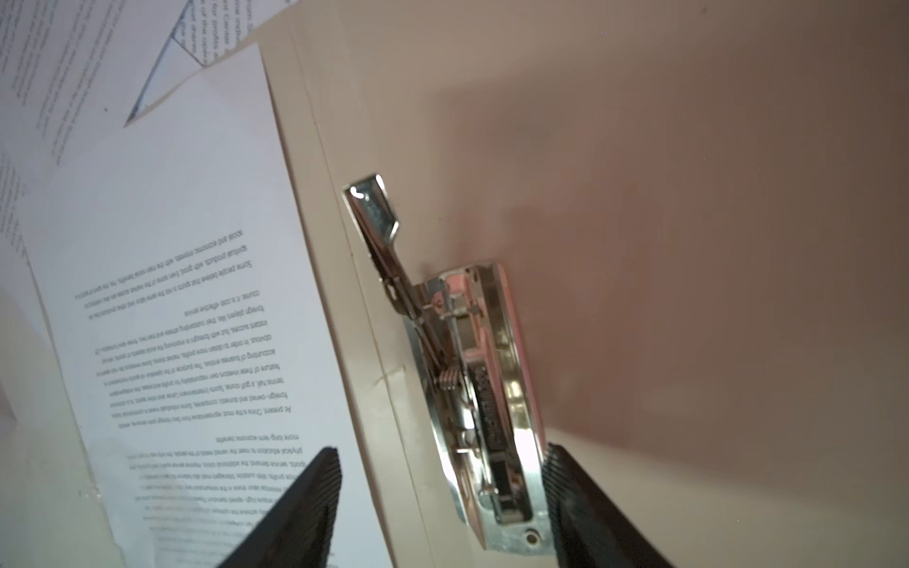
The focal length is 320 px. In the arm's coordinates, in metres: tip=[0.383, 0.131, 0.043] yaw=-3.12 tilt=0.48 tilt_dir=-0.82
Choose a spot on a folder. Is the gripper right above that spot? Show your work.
Folder: at (689, 197)
Going straight down, the gripper lands at: (448, 438)
Offset right in the image ≈ 0.068 m
Offset up in the image ≈ 0.074 m
Image right, in the arm's axes = (cos(yaw), sin(yaw)) = (cos(-3.12), sin(-3.12)) = (-1.000, -0.022)
Image up, in the arm's axes = (-sin(yaw), cos(yaw)) = (0.022, -1.000)
Move = offset right × image right + offset up × image up = 0.068 × (-1.000, -0.022) + 0.074 × (0.022, -1.000) = (-0.066, -0.075) m
Goal = tip + move = (0.383, 0.131) + (-0.066, -0.075) = (0.317, 0.056) m
Length of the move = √((-0.066)² + (-0.075)²) = 0.100 m
Lined up (within 0.02 m)? 0.100 ≥ 0.02, so no
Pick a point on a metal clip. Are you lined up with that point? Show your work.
Metal clip: at (472, 374)
Going straight down, the gripper lands at: (448, 438)
Offset right in the image ≈ 0.008 m
Offset up in the image ≈ 0.023 m
Image right, in the arm's axes = (cos(yaw), sin(yaw)) = (cos(-3.12), sin(-3.12)) = (-1.000, -0.022)
Image up, in the arm's axes = (-sin(yaw), cos(yaw)) = (0.022, -1.000)
Move = offset right × image right + offset up × image up = 0.008 × (-1.000, -0.022) + 0.023 × (0.022, -1.000) = (-0.007, -0.023) m
Goal = tip + move = (0.383, 0.131) + (-0.007, -0.023) = (0.376, 0.108) m
Length of the move = √((-0.007)² + (-0.023)²) = 0.024 m
Lined up (within 0.02 m)? 0.024 ≥ 0.02, so no
